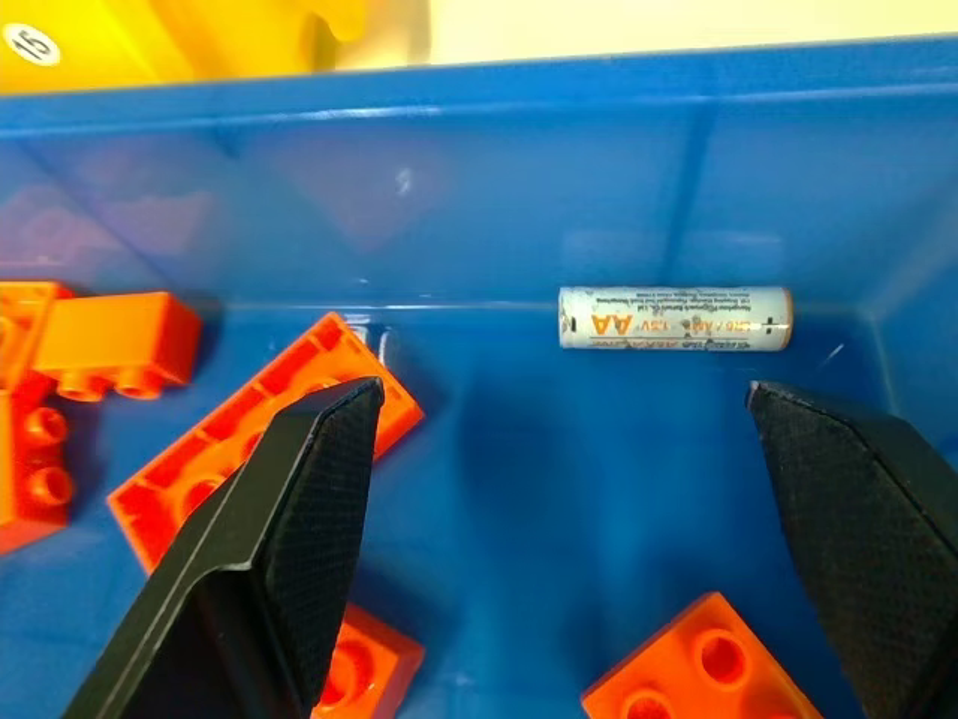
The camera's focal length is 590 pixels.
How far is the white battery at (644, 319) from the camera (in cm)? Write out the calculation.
True span ≈ 4.9 cm
Endpoints: (559, 319), (792, 319)
Span in the image = 792 − 559 = 233 px
Depth = focal length × true span ÷ span in the image = 590 × 4.9 ÷ 233 = 12.4 cm
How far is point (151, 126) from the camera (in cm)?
10.2
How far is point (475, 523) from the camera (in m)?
0.126
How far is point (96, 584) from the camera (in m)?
0.134
